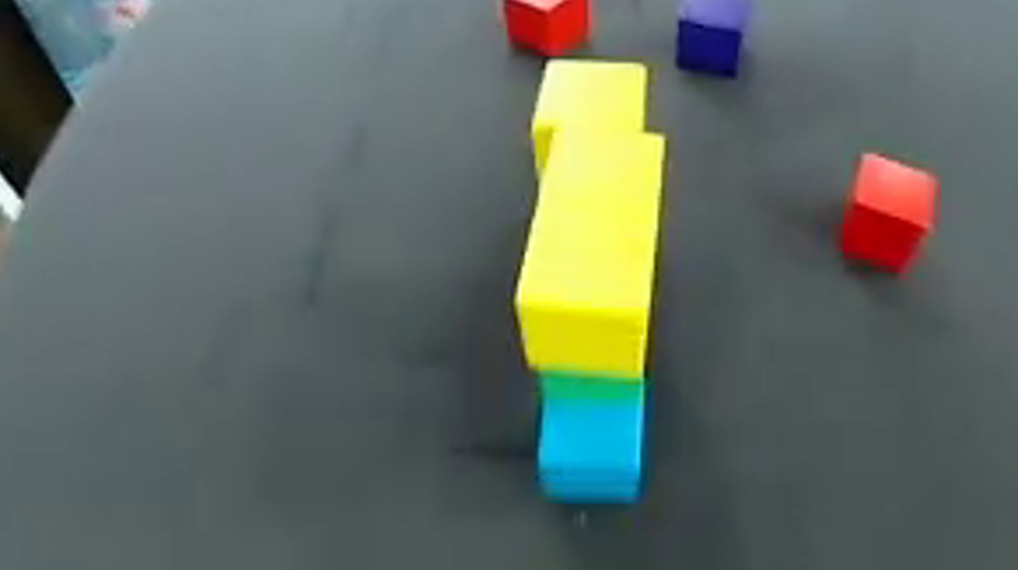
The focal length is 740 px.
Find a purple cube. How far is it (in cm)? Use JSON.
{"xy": [715, 15], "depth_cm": 31.5}
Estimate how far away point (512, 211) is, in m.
0.30
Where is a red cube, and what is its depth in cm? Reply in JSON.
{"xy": [893, 197], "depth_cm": 26.3}
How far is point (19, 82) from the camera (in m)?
1.29
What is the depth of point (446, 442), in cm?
25.2
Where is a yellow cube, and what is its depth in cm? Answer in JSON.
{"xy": [582, 92], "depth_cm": 20.6}
